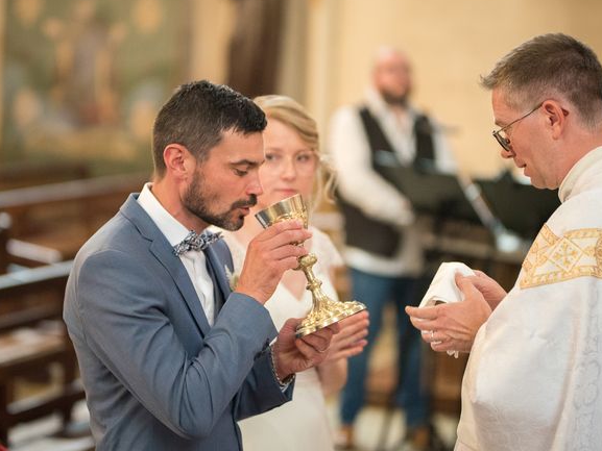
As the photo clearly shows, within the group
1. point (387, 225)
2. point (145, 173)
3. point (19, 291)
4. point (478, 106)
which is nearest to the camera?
point (19, 291)

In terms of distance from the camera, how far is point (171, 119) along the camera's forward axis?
2168mm

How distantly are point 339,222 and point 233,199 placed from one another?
625cm

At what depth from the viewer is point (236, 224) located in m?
2.21

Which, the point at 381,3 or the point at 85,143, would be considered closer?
the point at 381,3

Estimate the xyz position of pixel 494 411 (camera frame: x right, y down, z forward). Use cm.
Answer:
(44, 43, 216)

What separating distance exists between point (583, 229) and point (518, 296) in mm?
211

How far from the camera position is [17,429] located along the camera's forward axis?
15.8 ft

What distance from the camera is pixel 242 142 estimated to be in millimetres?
2180

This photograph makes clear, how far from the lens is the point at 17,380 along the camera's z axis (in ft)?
21.0

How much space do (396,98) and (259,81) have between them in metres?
3.57

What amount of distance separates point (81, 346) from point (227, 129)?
59 cm

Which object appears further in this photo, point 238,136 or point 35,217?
point 35,217

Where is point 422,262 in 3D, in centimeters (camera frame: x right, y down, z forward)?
(69, 22, 546)

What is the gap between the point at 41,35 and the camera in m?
10.2

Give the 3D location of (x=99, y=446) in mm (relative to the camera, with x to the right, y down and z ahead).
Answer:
(-454, 499, 2150)

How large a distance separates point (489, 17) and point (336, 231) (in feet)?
7.43

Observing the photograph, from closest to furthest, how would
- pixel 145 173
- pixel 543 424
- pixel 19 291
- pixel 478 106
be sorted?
pixel 543 424, pixel 19 291, pixel 478 106, pixel 145 173

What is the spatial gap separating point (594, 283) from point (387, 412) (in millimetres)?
3569

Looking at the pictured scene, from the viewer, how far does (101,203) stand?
8384mm

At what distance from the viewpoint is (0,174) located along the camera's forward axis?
9.29 m

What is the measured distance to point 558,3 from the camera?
775 centimetres
